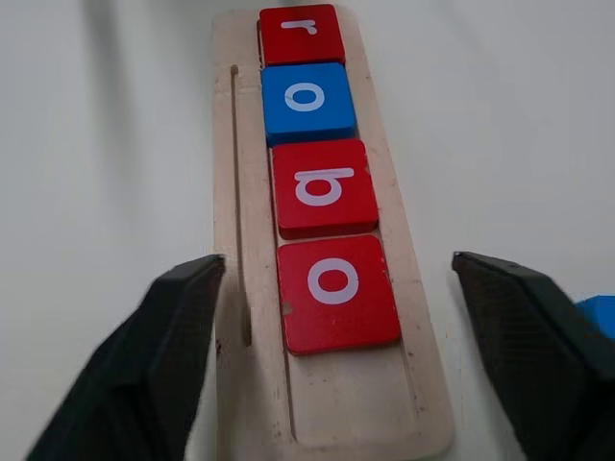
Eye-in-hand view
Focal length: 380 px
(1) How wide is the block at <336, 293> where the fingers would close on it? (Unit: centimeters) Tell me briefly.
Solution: 3 cm
